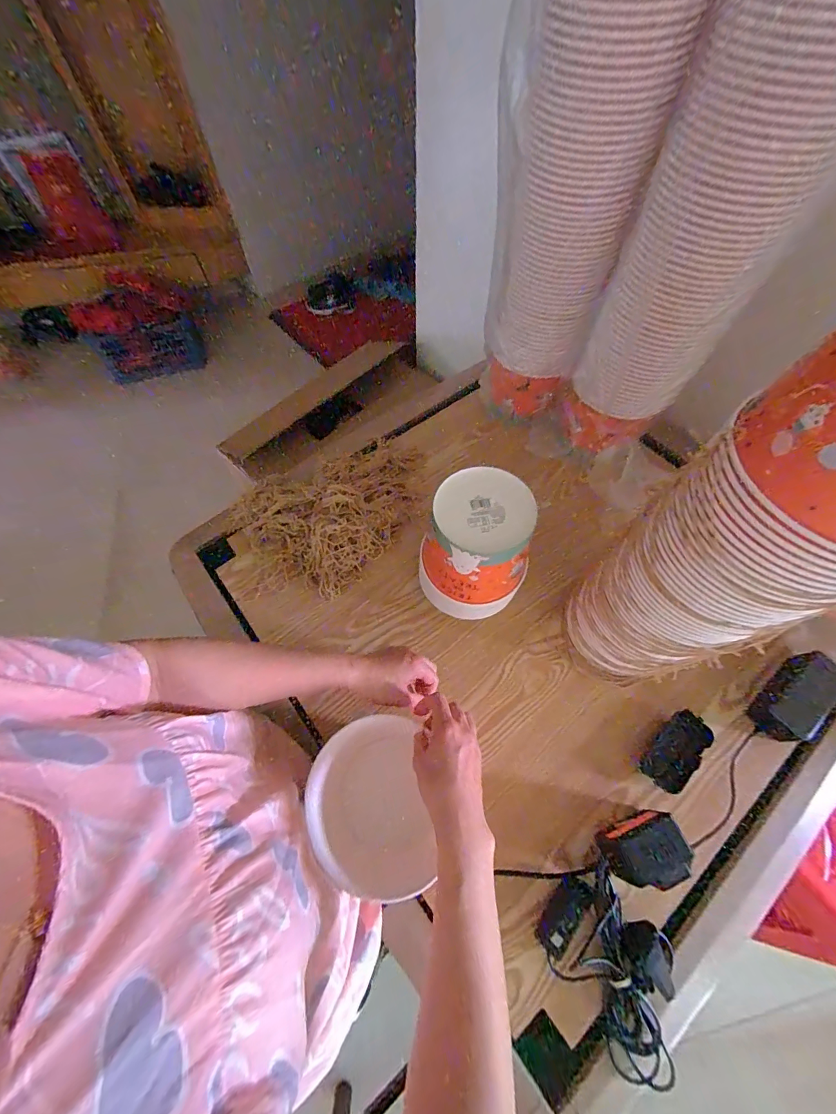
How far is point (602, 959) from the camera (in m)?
0.407
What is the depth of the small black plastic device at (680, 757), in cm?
53.5
